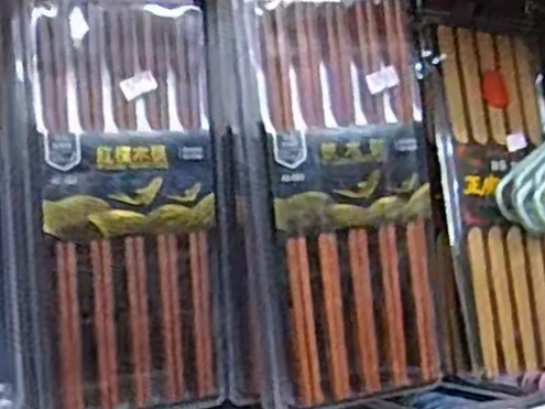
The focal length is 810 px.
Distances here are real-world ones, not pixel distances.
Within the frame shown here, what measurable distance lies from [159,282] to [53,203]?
3.26 inches

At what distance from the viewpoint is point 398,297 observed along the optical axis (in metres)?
0.533

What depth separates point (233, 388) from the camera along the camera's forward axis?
1.796 feet

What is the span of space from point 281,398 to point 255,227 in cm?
10.9

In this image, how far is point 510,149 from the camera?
24.52 inches

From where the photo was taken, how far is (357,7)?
527mm

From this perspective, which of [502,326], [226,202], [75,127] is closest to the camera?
[75,127]

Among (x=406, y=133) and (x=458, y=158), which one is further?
(x=458, y=158)

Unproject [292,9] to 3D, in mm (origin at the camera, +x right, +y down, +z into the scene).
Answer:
(12, -121, 508)

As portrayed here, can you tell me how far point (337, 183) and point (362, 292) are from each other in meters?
0.073

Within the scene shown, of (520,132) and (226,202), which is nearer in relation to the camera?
(226,202)

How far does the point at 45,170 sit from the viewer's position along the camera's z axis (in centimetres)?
47.7

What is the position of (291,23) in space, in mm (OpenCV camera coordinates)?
(12, -113, 508)

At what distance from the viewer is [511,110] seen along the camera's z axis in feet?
2.088

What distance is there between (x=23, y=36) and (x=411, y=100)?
246 mm

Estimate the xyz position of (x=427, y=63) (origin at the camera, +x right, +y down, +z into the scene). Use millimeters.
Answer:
(114, -103, 598)

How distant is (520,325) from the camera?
0.608m

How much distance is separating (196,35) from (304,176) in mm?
122

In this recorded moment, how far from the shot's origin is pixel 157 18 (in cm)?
52.4

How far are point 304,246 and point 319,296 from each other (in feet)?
0.110

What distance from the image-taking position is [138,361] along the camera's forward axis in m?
0.505

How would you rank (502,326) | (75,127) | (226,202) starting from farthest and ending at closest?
1. (502,326)
2. (226,202)
3. (75,127)
